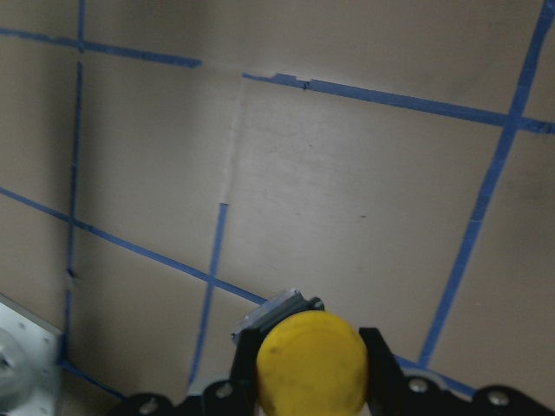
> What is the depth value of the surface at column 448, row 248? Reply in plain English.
Maybe 357mm.
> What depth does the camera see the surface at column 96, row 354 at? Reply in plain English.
I'd say 603mm.
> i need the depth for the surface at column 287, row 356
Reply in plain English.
132mm from the camera.
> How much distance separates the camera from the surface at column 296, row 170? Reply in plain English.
Roughly 406mm.
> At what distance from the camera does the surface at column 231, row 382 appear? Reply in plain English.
Somewhere near 116mm.
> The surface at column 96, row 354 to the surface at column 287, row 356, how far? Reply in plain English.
Around 572mm, point to point.
